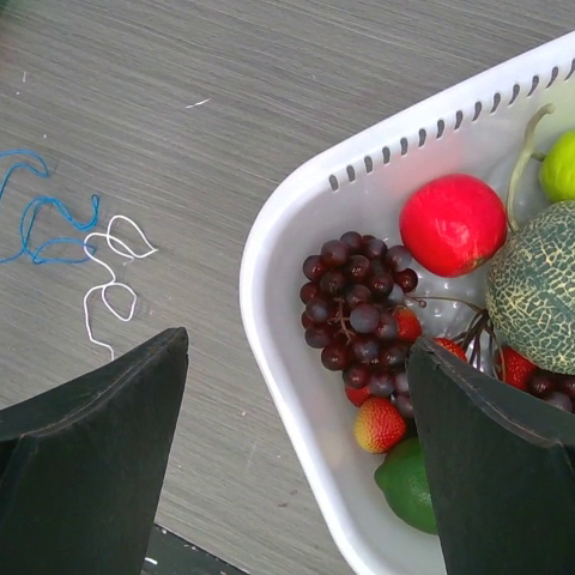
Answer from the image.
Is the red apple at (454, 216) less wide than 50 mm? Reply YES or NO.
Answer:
NO
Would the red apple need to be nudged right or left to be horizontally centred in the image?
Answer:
left
